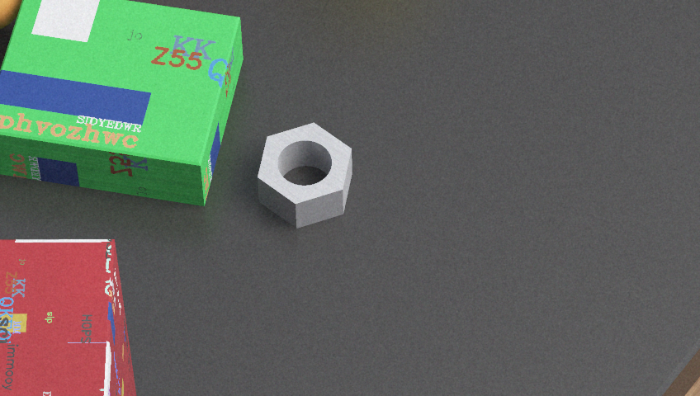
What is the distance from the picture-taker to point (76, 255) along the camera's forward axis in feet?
3.22

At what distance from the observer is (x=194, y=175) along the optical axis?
1131mm

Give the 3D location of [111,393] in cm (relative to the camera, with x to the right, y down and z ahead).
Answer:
(-7.5, 6.2, 97.2)

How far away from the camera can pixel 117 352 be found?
994 mm

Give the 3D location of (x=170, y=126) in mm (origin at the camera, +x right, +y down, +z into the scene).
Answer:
(-66, -26, 1134)

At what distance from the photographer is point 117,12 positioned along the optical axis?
116.3 centimetres

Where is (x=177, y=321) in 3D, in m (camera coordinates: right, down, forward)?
(-0.063, 0.045, 1.121)

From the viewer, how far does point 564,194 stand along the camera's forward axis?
45.27 inches

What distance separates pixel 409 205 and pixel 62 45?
0.14m

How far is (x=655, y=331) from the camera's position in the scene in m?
1.12

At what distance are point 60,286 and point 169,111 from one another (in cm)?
17.6

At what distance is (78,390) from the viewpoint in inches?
37.54

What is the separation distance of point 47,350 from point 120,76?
207 mm

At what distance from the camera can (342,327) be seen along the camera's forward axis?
1.12m

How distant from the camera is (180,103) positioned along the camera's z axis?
114.0cm

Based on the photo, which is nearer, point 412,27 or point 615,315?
point 615,315

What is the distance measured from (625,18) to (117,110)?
205mm

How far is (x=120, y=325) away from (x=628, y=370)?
203 mm

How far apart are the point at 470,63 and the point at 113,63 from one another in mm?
139
